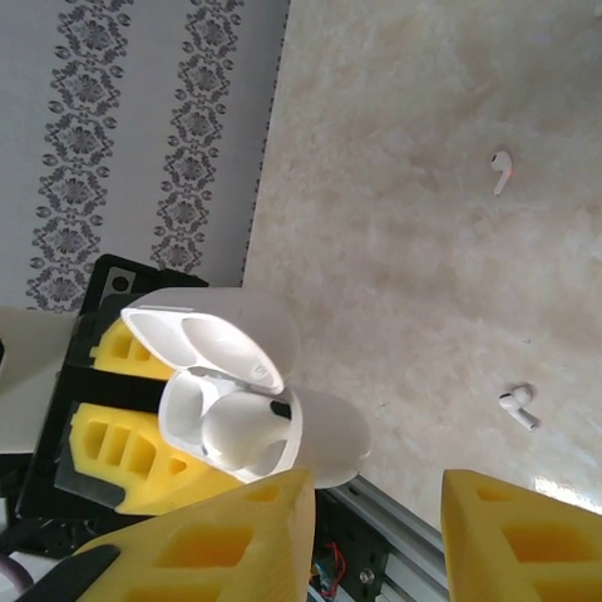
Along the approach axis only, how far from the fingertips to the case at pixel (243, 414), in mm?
12 mm.
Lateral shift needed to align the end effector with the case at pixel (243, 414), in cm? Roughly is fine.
Left by 3 cm.
